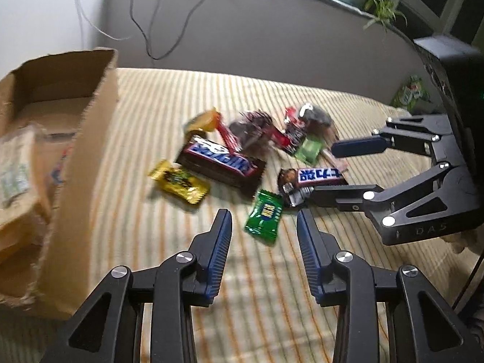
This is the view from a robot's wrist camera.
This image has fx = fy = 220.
Input: Suppose the green candy at (265, 215) gets towed away from the yellow candy at (180, 181). Which side of the green candy at (265, 215) is at the back, right or left? Return JSON.
Output: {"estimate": "left"}
Input: Which direction, left or right, would a camera pan that heads toward the cardboard box at (84, 149)? Return JSON.
Output: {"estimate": "left"}
Input: Which way, right or left in the image, would the green candy at (265, 215) be shoved if the yellow candy at (180, 181) were pushed straight into it? Return JSON.
Output: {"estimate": "right"}
